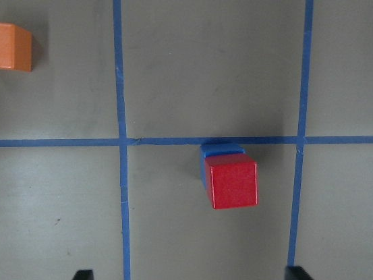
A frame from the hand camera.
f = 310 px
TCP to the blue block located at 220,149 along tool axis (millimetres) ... 226
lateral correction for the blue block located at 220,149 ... right
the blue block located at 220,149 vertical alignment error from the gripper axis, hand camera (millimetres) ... up 53
